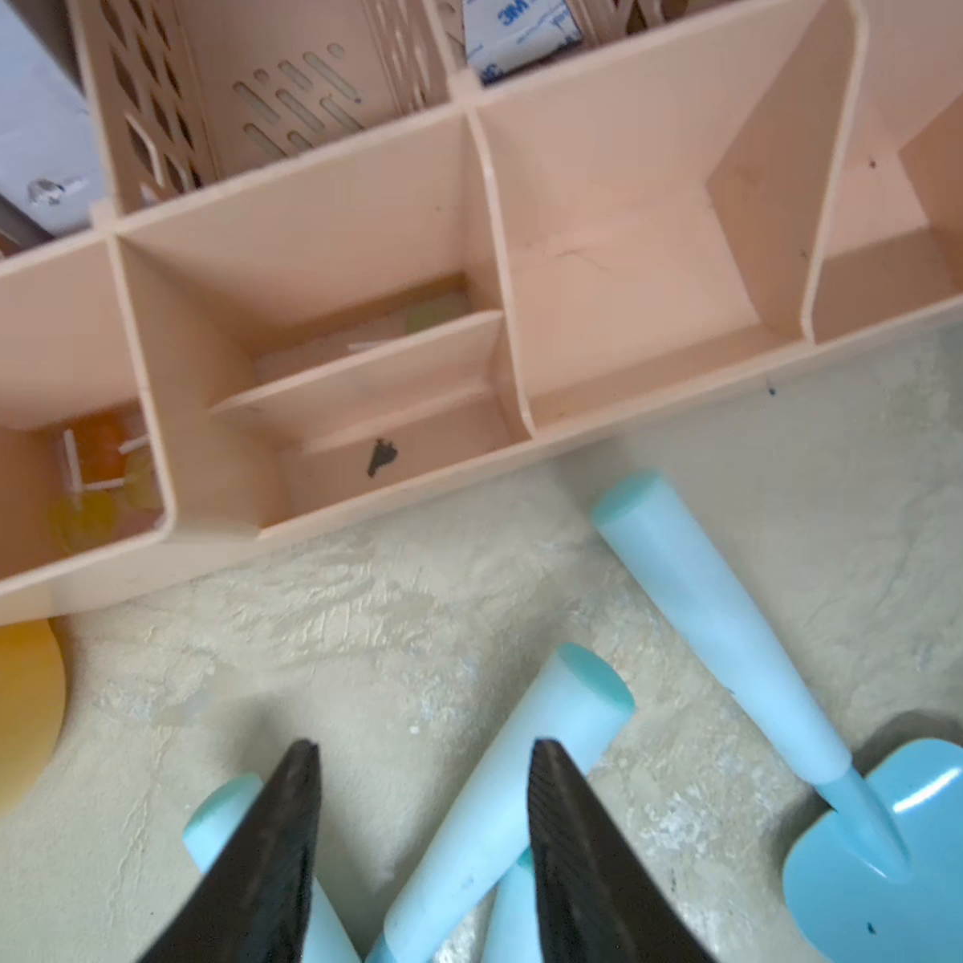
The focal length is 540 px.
Along the approach direction, how far must the gripper still advance to reach the pale blue plastic toy shovel at (922, 874)? A rough figure will do. Reply in plain English. Along the tool axis, the pale blue plastic toy shovel at (922, 874) sits beyond the tool tip by 4 centimetres.
The pale blue plastic toy shovel at (922, 874), left or right of the fingertips, and how much? A rough figure will do. Reply in plain English. Seen from the wrist camera, the pale blue plastic toy shovel at (922, 874) is offset from the fingertips by 16 centimetres to the right.
up/down in my cam frame to face the pale blue plastic toy shovel at (922, 874)
Reply in plain English. In this camera frame, the fingers aim at the pale blue plastic toy shovel at (922, 874) once they move down.
